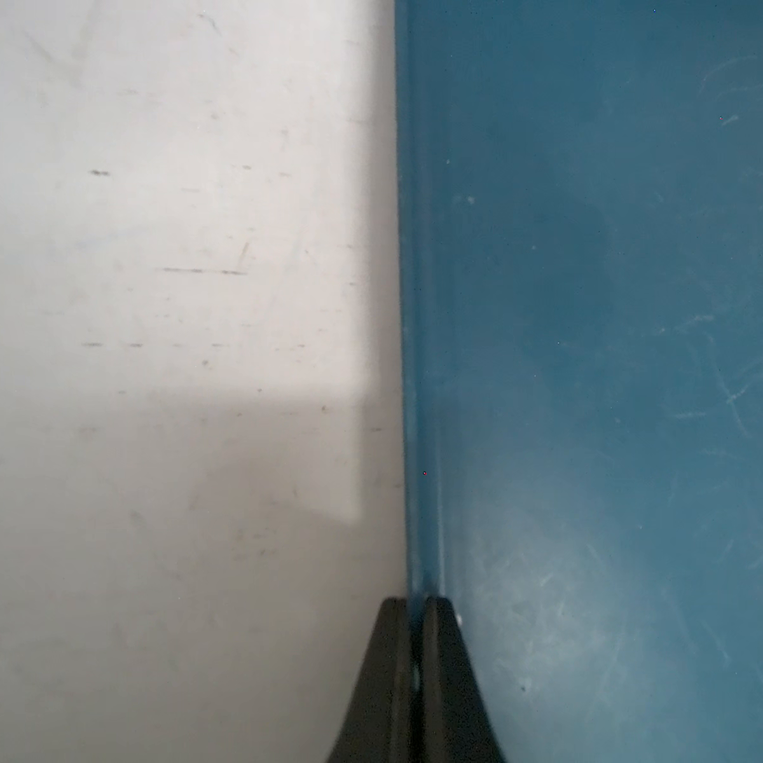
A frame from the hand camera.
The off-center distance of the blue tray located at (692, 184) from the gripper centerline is seven centimetres right.
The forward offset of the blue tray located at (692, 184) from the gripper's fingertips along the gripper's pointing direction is six centimetres.
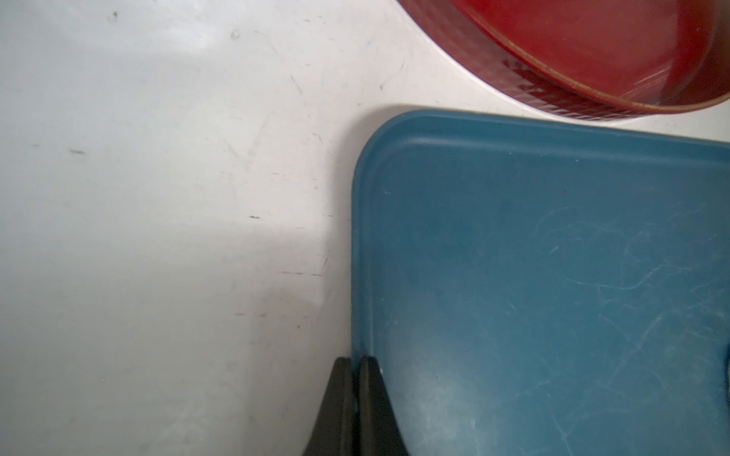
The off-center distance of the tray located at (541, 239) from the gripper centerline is eight centimetres right.
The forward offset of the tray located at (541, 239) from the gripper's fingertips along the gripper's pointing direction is four centimetres.
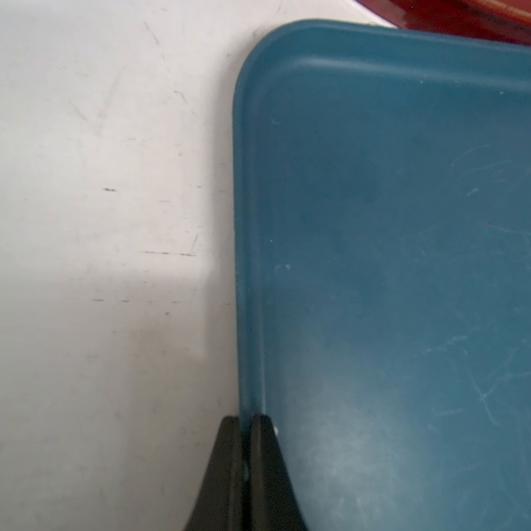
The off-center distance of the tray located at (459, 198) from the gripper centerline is eight centimetres right.
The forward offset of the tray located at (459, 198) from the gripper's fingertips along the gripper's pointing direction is five centimetres.
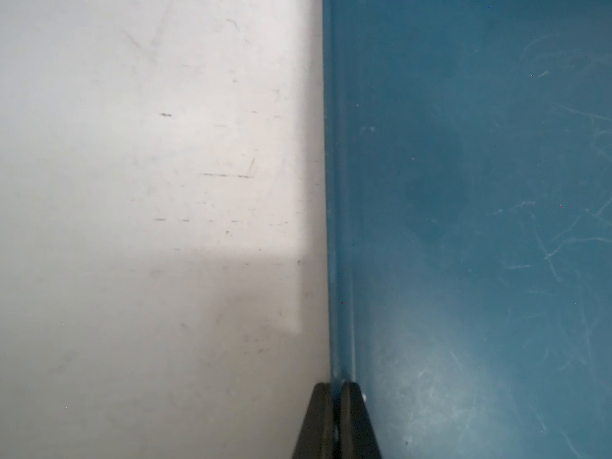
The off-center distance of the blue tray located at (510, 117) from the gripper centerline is seven centimetres right.
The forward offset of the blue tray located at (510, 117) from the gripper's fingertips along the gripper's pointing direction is six centimetres.
